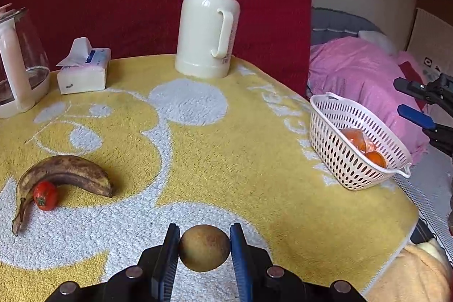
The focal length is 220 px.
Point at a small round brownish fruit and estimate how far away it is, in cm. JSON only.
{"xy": [204, 248], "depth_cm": 10.7}
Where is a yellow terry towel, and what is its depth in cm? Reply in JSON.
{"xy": [243, 158], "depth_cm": 27.5}
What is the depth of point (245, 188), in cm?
24.1
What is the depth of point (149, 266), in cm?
8.5
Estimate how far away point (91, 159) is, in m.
0.241
